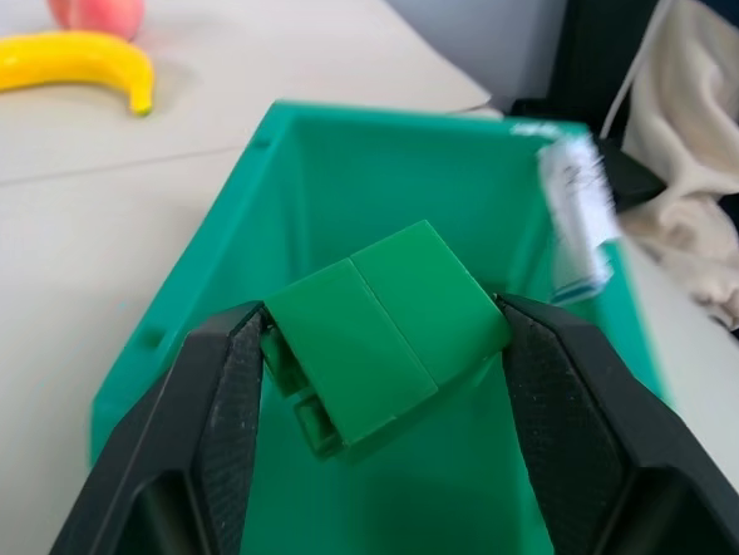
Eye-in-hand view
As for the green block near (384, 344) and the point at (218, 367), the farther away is the green block near (384, 344).
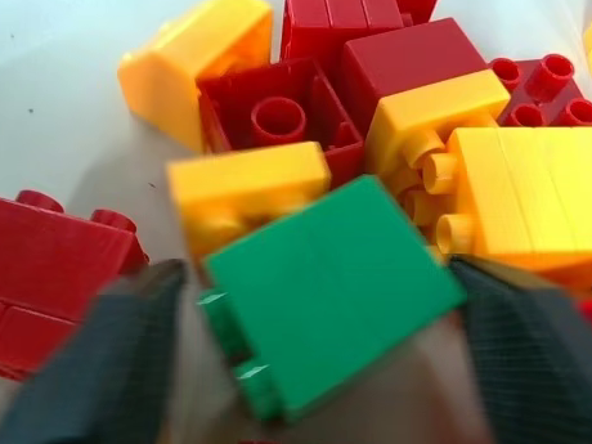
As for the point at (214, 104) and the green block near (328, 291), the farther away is the point at (214, 104).
